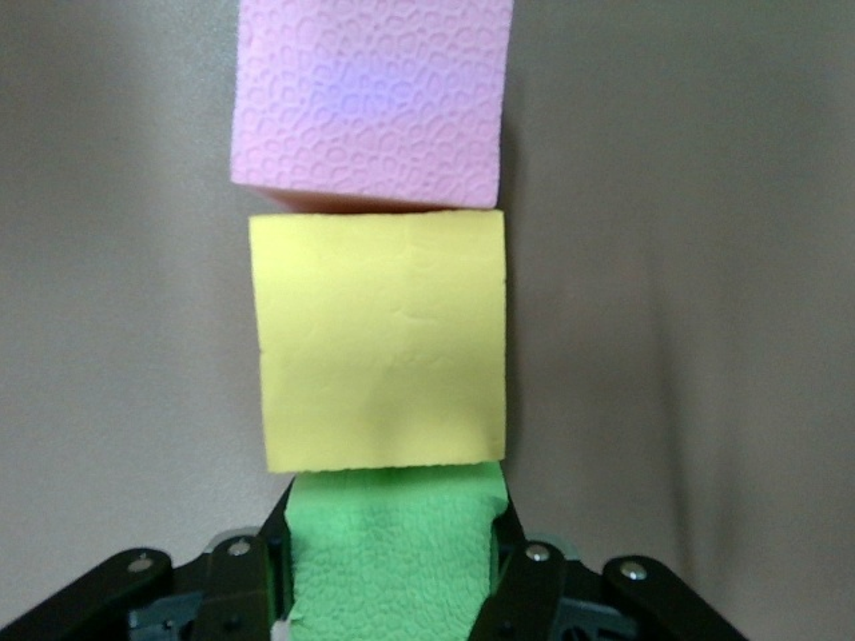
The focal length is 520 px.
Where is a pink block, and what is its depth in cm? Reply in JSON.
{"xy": [369, 100], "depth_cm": 11.1}
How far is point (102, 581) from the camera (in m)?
0.102
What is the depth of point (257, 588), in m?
0.098
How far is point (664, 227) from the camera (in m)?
0.184
